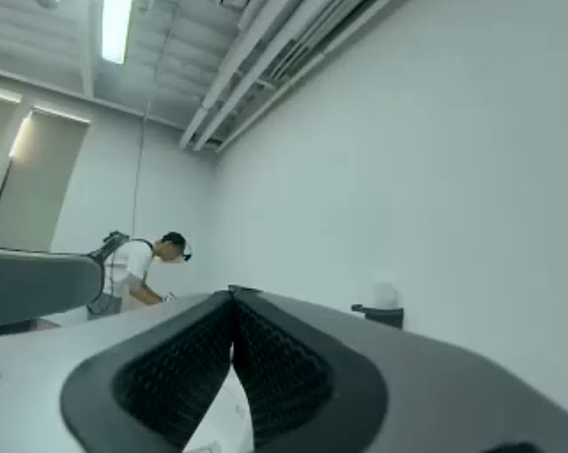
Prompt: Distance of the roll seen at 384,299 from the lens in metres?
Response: around 1.08 metres

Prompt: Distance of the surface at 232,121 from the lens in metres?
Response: around 3.03 metres

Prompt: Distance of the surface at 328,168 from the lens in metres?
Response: around 1.49 metres

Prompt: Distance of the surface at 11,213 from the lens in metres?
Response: around 1.99 metres

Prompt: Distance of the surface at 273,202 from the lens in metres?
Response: around 1.96 metres

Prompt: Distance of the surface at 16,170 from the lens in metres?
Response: around 2.03 metres

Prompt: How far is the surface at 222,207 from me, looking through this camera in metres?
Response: around 2.85 metres

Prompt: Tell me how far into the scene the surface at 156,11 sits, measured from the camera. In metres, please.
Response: around 1.47 metres

